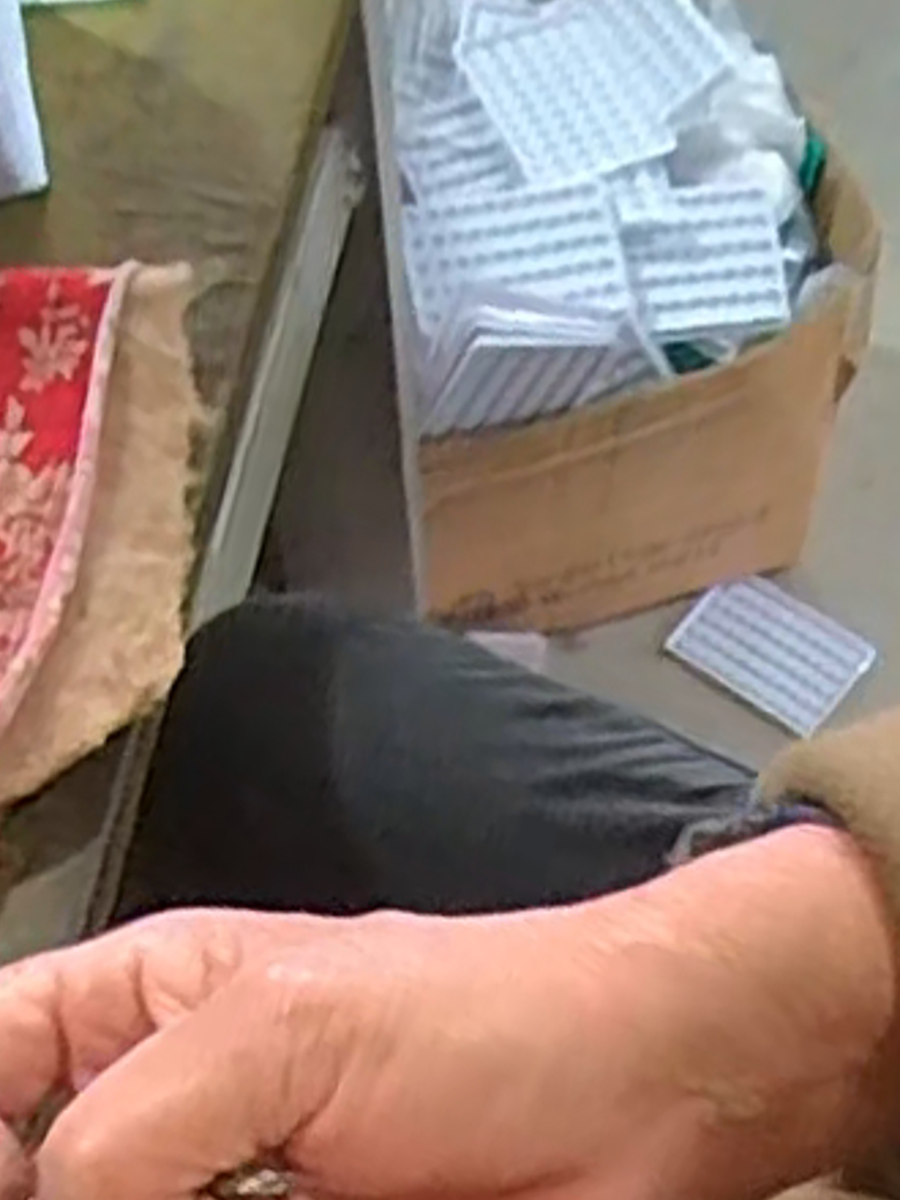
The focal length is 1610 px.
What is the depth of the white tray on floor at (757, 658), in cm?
118.2
